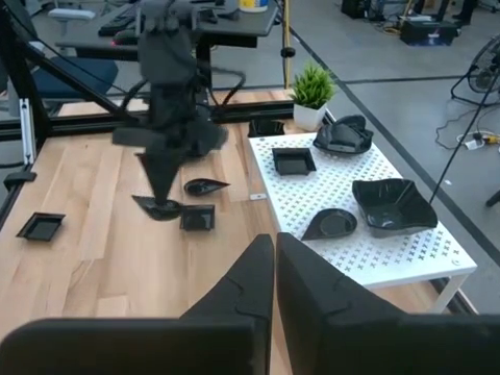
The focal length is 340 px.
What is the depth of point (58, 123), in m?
0.87
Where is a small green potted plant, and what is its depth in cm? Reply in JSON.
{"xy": [311, 95], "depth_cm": 81.4}
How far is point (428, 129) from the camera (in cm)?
260.9
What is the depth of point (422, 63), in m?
3.62
